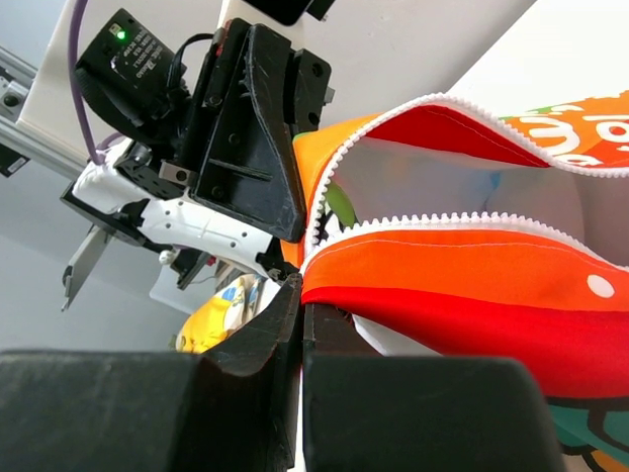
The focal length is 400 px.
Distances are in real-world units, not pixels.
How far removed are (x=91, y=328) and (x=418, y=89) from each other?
2539mm

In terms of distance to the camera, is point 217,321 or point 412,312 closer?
point 412,312

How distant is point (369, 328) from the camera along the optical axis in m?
0.124

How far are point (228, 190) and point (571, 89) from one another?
421 mm

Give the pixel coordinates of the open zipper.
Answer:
(445, 230)

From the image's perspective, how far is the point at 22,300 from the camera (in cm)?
242.5

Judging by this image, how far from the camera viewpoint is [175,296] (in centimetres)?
205.5

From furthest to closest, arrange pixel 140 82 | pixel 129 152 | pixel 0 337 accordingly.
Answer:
pixel 0 337
pixel 129 152
pixel 140 82

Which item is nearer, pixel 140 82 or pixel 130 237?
pixel 140 82

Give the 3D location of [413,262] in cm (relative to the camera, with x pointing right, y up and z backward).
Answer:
(3.1, -0.8, -12.5)

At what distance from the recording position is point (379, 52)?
649 mm

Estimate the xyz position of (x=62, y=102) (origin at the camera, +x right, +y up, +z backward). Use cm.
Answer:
(-43.2, 22.8, -67.8)

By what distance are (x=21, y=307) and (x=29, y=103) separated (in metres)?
2.249

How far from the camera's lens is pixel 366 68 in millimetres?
665

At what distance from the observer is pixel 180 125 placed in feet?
0.957

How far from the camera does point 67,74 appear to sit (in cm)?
65.1

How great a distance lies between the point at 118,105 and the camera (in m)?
0.274

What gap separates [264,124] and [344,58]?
527 mm
